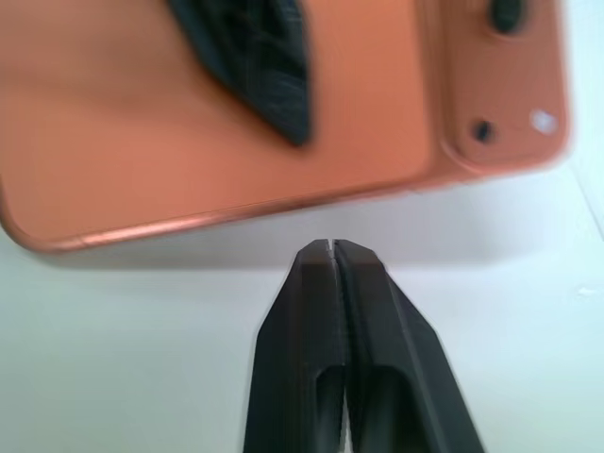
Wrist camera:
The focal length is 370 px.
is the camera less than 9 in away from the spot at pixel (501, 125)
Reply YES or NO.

YES.

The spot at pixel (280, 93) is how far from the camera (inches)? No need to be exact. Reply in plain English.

It's 4 in away.

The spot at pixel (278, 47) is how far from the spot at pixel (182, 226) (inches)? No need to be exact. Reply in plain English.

Roughly 2 in.

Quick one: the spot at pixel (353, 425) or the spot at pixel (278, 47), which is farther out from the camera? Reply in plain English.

The spot at pixel (278, 47) is the more distant one.

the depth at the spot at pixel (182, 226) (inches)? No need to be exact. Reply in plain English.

About 4 in.

